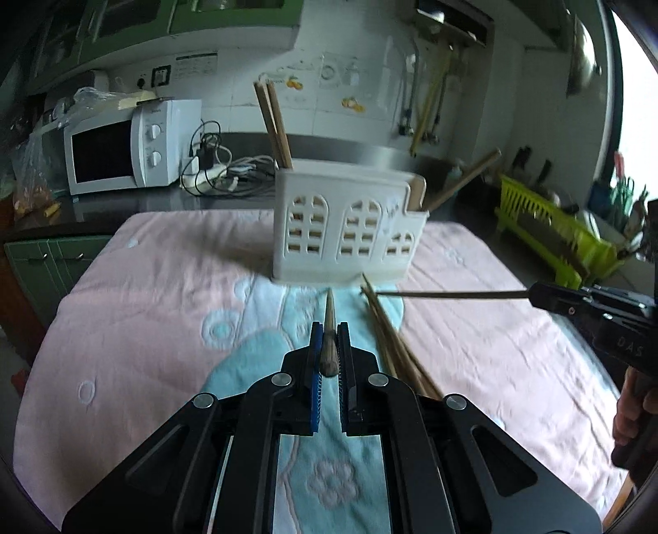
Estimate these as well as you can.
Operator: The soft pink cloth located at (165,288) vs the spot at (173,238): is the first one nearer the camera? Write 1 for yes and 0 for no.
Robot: 1
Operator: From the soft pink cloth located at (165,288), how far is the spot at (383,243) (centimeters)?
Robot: 27.9 centimeters
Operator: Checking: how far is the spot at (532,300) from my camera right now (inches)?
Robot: Maybe 5.6 inches.
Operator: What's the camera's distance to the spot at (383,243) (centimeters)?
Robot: The spot at (383,243) sits about 30.7 centimeters away.
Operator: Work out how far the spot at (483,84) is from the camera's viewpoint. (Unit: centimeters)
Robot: 72.9 centimeters.
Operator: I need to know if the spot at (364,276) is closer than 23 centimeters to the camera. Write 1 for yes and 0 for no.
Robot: 0
